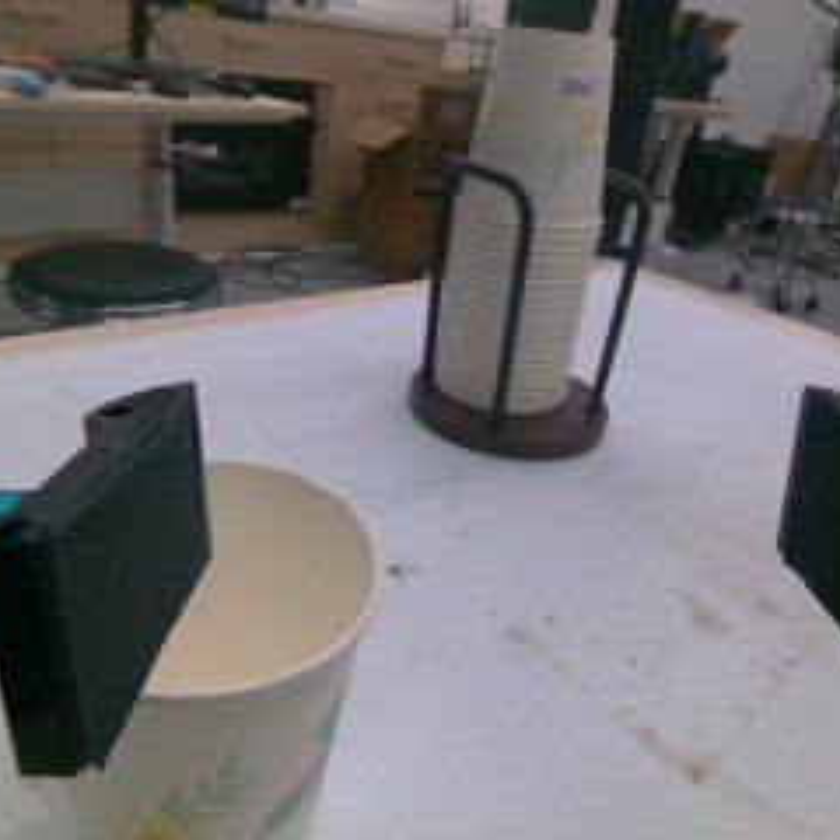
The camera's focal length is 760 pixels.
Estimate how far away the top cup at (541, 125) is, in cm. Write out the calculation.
Actual size ≈ 5.8 cm
Edges: (476, 120), (605, 131)
Size in the image = sqrt((605 - 476)^2 + (131 - 120)^2) = 129 px
Depth = focal length * actual size / size in the image = 760 * 5.8 / 129 = 34.2 cm
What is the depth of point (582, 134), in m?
0.334
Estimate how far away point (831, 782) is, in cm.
22.3
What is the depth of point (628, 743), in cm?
22.6
